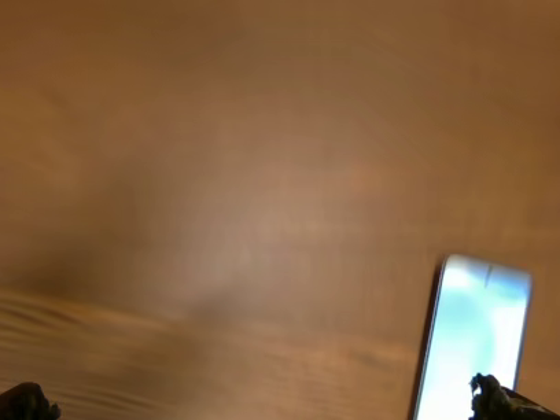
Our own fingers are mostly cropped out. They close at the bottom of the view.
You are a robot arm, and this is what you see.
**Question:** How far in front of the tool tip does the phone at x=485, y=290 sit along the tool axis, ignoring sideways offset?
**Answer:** 19.7 cm

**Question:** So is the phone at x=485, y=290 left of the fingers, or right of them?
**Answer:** Right

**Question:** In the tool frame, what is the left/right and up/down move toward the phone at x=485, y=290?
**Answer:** Right: 15.6 cm, down: 9.2 cm

